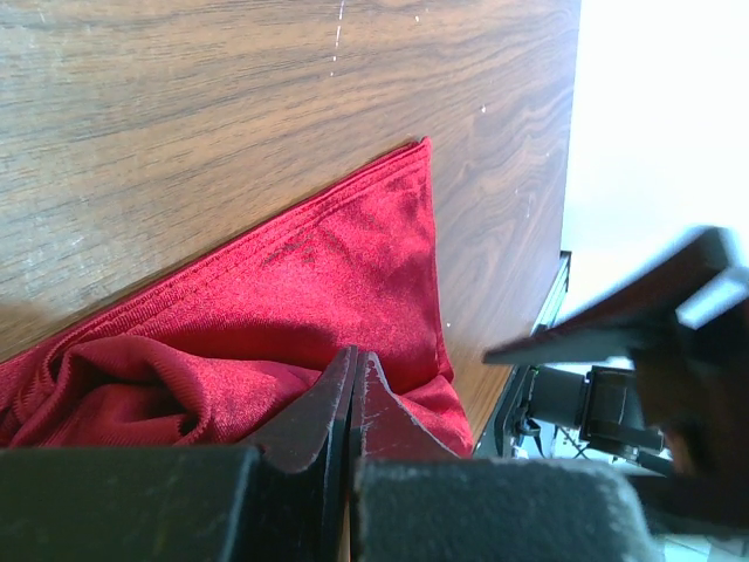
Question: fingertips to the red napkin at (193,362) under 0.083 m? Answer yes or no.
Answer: yes

